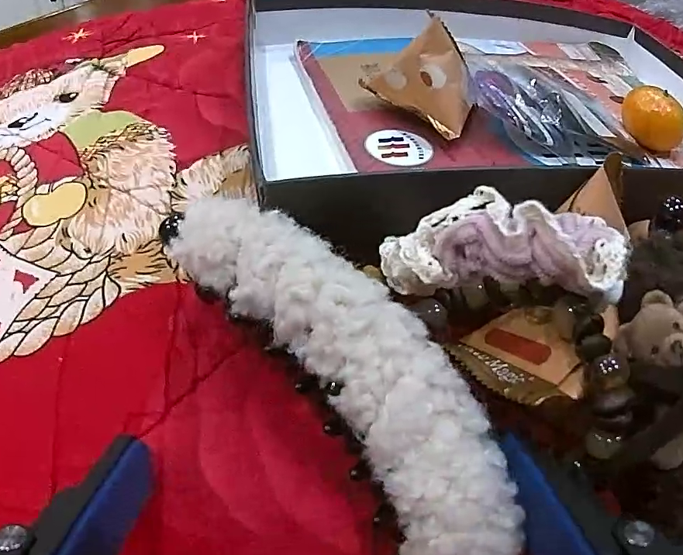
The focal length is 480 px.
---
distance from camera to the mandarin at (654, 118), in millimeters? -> about 202 millimeters
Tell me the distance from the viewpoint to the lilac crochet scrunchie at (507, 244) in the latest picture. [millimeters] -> about 97 millimeters
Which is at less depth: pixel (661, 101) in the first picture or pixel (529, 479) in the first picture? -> pixel (529, 479) in the first picture
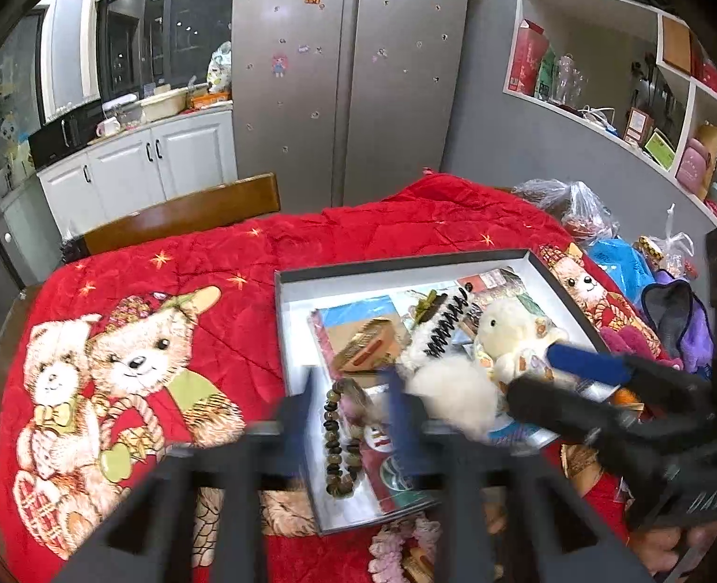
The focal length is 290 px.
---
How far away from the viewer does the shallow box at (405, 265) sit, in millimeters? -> about 285 millimeters
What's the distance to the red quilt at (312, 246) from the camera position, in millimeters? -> about 338 millimeters
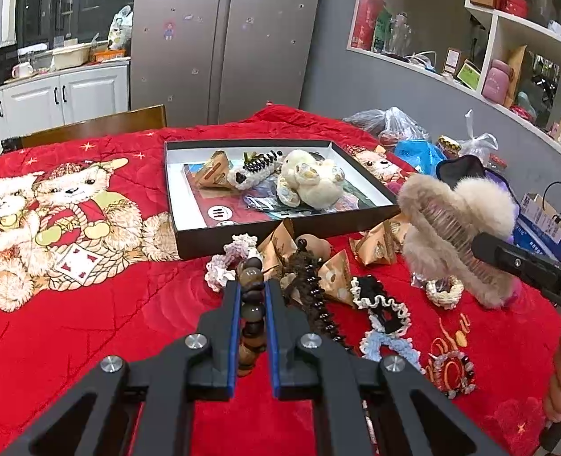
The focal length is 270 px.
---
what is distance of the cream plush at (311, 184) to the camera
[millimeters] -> about 320 millimeters
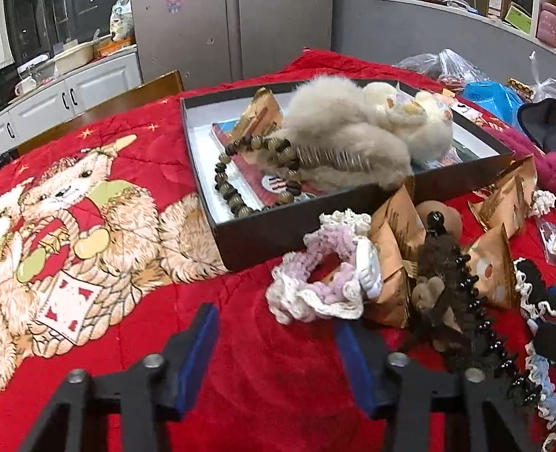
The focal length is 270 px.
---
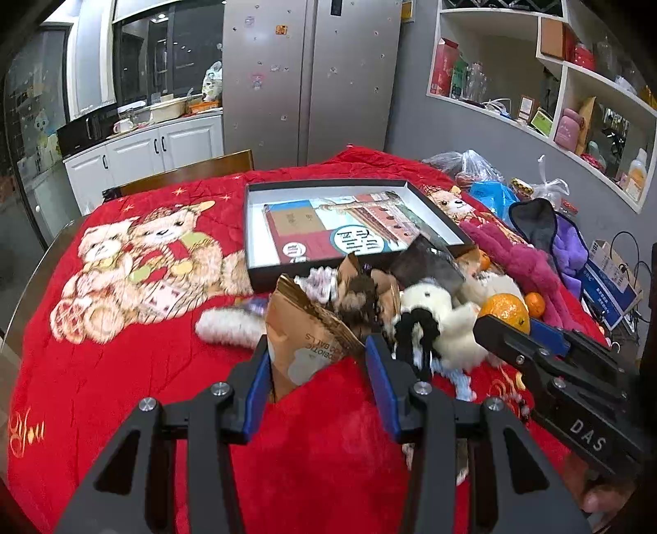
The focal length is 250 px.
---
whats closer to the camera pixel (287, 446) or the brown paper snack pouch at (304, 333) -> the brown paper snack pouch at (304, 333)
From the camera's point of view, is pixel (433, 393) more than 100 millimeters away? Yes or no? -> no
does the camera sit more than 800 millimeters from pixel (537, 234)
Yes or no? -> no
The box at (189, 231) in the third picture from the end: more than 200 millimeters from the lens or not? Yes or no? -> yes
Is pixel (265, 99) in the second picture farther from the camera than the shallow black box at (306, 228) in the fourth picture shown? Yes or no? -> yes
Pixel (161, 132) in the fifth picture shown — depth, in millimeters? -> about 1199 millimeters
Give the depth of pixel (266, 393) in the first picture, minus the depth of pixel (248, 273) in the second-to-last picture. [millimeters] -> -27 millimeters
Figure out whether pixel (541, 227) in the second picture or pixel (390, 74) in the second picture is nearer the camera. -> pixel (541, 227) in the second picture
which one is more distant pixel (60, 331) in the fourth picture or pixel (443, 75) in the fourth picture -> pixel (443, 75) in the fourth picture
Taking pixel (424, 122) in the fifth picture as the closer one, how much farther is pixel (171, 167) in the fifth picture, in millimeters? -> about 375 millimeters
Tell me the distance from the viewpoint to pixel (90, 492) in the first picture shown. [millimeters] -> about 81 millimeters
